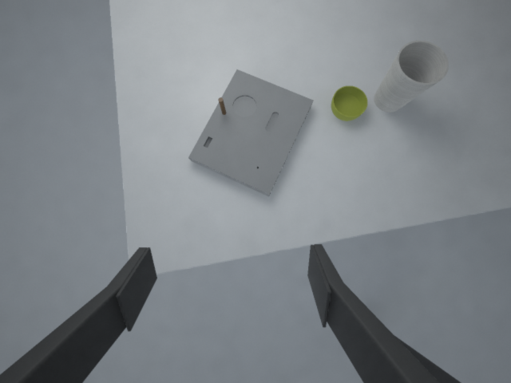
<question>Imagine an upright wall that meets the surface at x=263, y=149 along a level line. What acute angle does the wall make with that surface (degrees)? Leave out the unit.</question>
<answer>90</answer>
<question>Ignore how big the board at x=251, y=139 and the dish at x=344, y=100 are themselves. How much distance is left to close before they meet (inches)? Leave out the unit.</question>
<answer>1.3</answer>
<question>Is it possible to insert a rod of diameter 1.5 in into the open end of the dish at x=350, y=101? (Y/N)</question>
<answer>Y</answer>
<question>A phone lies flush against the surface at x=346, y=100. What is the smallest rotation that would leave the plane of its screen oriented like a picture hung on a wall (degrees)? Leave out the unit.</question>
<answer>90</answer>
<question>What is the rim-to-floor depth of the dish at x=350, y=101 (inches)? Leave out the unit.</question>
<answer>0.8</answer>
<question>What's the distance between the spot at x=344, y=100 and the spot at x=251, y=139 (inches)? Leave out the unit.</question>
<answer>7.8</answer>
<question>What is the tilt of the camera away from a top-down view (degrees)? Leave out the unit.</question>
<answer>11</answer>
